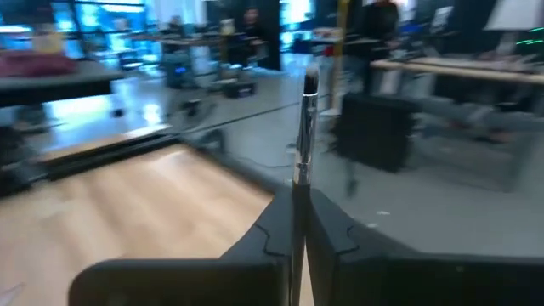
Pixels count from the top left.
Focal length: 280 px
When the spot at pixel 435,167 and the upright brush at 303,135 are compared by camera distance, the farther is the spot at pixel 435,167.
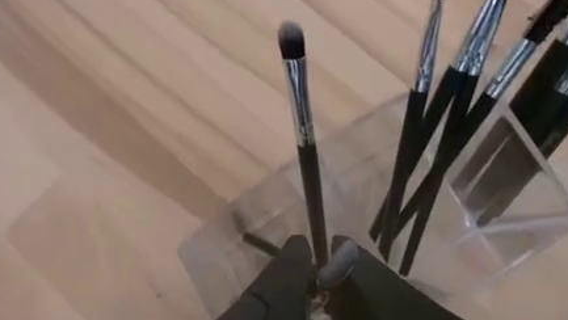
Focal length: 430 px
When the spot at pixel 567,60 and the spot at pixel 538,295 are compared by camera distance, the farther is the spot at pixel 538,295.
